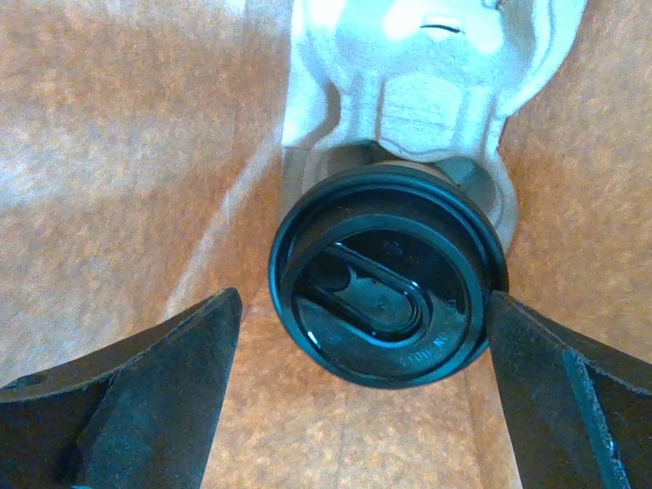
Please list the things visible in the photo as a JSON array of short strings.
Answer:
["black lid", "grey moulded carrier", "two dark gripper fingers", "brown surface"]
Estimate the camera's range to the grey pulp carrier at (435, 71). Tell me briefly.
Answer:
Around 9 inches.
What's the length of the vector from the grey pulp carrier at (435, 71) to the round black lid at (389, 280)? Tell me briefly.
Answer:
roughly 5 inches
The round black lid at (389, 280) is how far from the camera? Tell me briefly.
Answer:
I'd say 6 inches.
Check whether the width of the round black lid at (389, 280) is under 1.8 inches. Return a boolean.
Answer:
false
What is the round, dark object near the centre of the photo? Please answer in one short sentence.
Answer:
It is a black plastic lid, of the kind used on a drinking cup.
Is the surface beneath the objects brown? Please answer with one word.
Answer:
Yes
